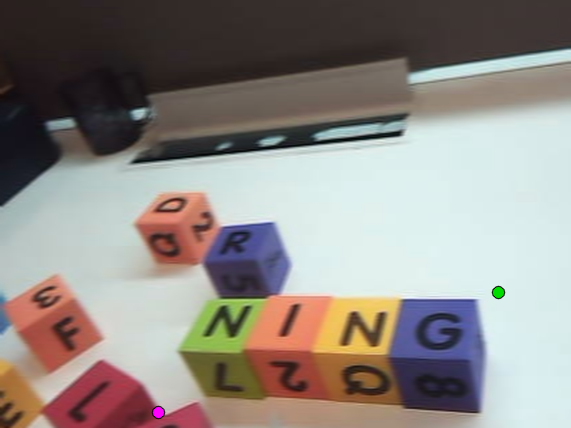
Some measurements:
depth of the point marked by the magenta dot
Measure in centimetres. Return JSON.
{"value_cm": 43.7}
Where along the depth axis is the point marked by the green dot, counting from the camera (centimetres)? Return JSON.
{"value_cm": 45.3}
